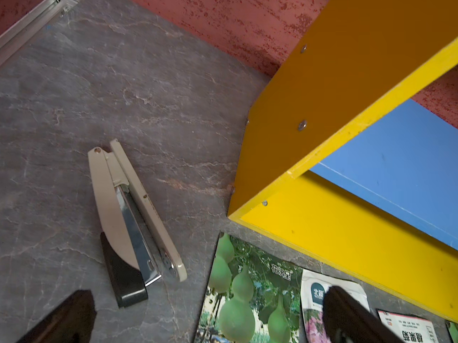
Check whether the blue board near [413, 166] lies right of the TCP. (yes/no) Yes.
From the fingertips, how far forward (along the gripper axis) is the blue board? 15.3 cm.
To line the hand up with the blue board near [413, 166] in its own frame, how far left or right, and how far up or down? Right: 20.8 cm, then down: 2.4 cm.
